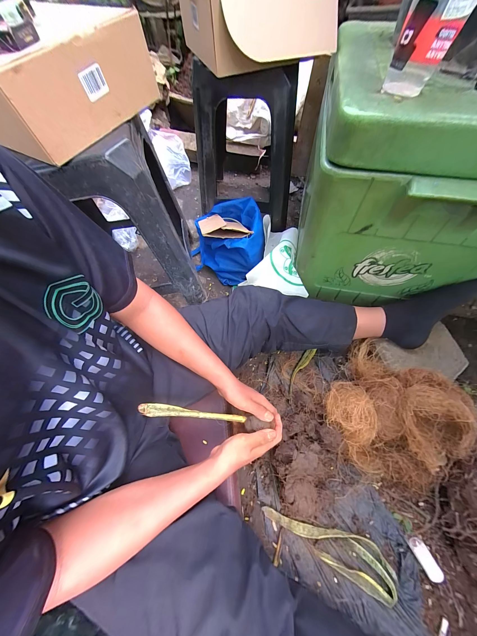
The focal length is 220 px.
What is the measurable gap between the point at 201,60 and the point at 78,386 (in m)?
0.730

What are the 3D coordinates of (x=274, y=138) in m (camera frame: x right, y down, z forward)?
(0.108, -0.532, 0.659)

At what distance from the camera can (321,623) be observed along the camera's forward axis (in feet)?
1.128

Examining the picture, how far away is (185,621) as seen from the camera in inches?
11.12

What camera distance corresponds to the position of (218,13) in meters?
0.416

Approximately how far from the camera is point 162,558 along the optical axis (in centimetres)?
31.8

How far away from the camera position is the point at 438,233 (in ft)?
1.424

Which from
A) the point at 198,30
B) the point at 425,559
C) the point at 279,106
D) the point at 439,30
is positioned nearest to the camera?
the point at 439,30

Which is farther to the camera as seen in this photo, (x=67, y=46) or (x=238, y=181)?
(x=238, y=181)

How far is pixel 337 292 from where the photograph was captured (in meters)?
0.647

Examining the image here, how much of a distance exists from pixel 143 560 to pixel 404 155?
70.3 cm

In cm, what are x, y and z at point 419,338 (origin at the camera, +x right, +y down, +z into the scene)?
(45.2, 5.2, 55.4)

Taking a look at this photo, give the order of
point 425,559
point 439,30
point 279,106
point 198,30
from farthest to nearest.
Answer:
1. point 279,106
2. point 198,30
3. point 425,559
4. point 439,30

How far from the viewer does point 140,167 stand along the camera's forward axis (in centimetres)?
39.4

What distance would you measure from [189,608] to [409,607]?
427mm

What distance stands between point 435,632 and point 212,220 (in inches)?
42.64

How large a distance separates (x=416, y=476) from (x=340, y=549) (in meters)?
0.216

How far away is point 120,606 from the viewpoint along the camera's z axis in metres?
0.292

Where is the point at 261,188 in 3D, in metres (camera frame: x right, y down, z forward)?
(0.109, -0.598, 1.027)

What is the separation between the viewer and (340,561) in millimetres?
447

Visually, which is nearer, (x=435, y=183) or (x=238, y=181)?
(x=435, y=183)

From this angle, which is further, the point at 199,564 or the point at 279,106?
the point at 279,106

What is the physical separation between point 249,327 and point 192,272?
0.268 meters
